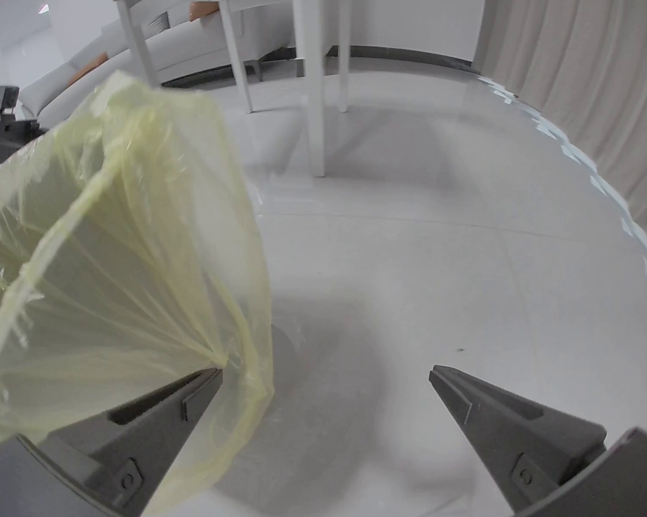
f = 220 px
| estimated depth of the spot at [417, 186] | 40 cm |
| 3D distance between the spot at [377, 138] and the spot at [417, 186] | 21 cm |
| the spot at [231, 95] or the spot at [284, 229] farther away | the spot at [231, 95] |
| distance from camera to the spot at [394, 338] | 25 cm |
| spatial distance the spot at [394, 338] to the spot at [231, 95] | 117 cm |
